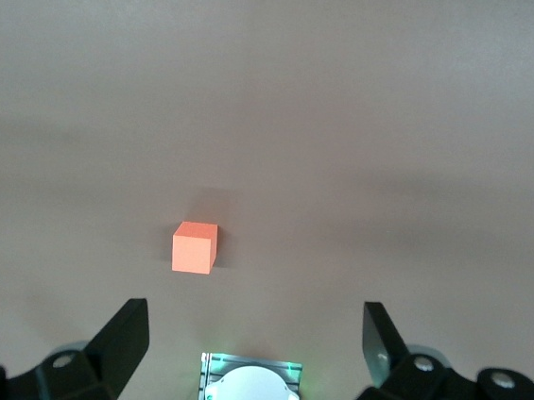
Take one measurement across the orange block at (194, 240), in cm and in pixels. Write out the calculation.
Real size ≈ 8.3 cm
Endpoints: (192, 272), (196, 222)
Size in the image = √((196 - 192)² + (272 - 222)²) = 50 px
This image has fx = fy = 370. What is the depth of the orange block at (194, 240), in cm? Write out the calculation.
Distance from the camera = focal length × real size / size in the image = 370 × 8.3 / 50 = 61.4 cm
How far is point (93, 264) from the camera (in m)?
0.654
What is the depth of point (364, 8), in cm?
53.3
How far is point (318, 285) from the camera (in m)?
0.663
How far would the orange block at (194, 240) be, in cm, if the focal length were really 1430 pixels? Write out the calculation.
Distance from the camera = focal length × real size / size in the image = 1430 × 8.3 / 50 = 237.4 cm
